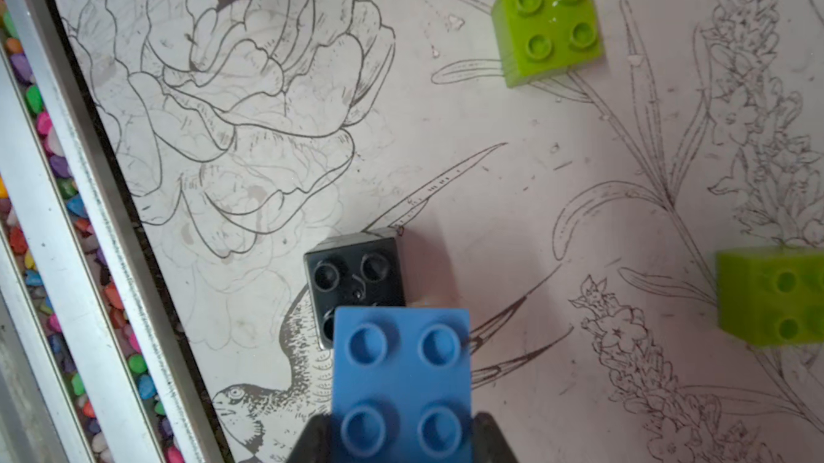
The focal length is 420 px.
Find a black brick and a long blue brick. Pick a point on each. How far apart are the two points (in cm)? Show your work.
Black brick: at (355, 266), depth ≈ 13.8 cm
Long blue brick: at (401, 418), depth ≈ 8.9 cm
Gap in the image plane ≈ 2.8 cm
Depth gap = 13.8 − 8.9 = 4.9 cm
Distance = √(gap in the image plane² + depth gap²) = √(2.8² + 4.9²) = 5.6 cm
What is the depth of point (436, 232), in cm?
17.6
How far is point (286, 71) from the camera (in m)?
0.175
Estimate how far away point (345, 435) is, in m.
0.086
